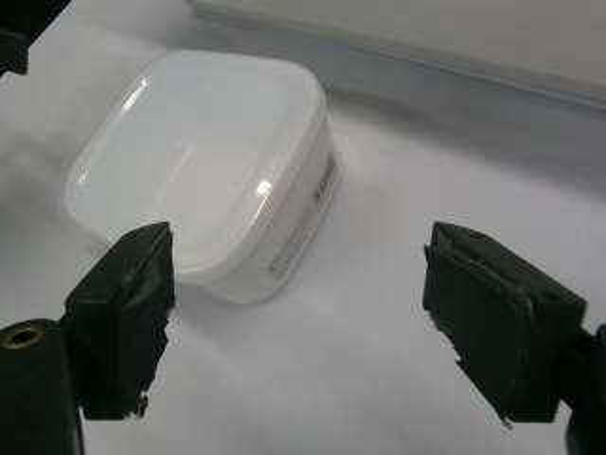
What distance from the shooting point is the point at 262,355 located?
20.5cm

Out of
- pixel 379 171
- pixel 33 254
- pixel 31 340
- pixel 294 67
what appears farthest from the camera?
pixel 33 254

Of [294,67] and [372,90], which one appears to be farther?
[372,90]

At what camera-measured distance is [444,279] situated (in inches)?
3.86

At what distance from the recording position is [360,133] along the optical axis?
24.3cm

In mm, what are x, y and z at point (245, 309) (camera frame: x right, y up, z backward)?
(-31, -44, -218)

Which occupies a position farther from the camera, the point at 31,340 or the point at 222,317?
the point at 222,317

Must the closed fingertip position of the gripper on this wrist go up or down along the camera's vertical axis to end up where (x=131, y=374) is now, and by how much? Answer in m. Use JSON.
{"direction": "down", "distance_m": 0.020}

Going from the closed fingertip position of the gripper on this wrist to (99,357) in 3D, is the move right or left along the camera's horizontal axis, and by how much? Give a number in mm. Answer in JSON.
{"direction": "left", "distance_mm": 32}

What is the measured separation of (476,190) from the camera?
207 mm

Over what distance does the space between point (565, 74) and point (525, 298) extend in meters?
0.178

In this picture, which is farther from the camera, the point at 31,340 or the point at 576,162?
the point at 576,162

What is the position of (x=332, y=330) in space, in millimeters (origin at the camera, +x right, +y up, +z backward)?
(14, -49, -200)

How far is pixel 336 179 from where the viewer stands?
226 mm

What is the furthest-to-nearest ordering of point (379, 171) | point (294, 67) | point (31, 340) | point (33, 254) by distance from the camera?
point (33, 254)
point (379, 171)
point (294, 67)
point (31, 340)

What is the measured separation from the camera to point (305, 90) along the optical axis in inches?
7.12

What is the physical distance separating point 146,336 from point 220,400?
0.140 m

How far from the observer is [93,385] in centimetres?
6.7

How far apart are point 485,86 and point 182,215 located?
17.4 cm

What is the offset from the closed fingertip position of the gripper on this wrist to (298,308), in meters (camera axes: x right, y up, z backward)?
(-0.001, -0.034, -0.097)

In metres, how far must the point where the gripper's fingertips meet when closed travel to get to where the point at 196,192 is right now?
0.082

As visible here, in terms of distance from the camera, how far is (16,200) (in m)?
0.319

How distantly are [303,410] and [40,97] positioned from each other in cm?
37.7

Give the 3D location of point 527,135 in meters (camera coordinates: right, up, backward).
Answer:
(0.109, 0.045, -0.211)

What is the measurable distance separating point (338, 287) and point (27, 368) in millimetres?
162

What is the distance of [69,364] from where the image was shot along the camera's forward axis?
0.193 ft

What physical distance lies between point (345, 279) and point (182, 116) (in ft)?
0.377
